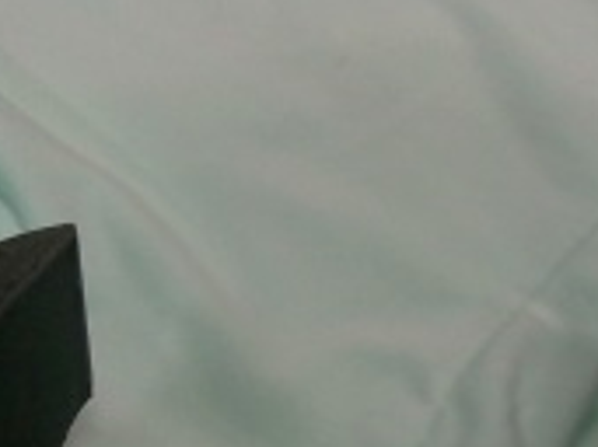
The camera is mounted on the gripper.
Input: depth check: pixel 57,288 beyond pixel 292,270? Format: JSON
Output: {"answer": false}
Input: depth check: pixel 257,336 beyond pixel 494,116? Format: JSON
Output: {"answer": false}
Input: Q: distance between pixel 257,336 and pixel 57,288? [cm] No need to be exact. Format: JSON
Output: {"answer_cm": 4}
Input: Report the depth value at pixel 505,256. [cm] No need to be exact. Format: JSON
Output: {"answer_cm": 13}
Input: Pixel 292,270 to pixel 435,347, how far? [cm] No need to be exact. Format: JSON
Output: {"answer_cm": 3}
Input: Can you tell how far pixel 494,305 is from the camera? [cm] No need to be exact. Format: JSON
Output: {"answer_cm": 13}
